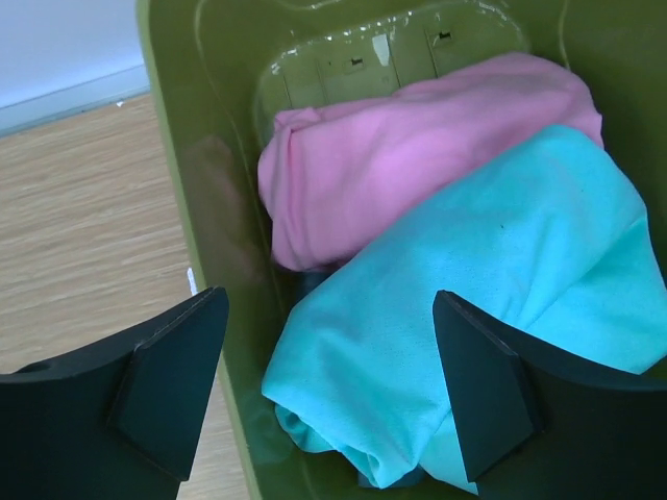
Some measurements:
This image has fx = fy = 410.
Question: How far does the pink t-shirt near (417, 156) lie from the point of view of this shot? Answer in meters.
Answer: 0.258

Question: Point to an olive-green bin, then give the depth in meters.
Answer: (198, 188), 0.227 meters

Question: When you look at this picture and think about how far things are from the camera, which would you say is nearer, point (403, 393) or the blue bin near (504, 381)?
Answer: Blue bin not found

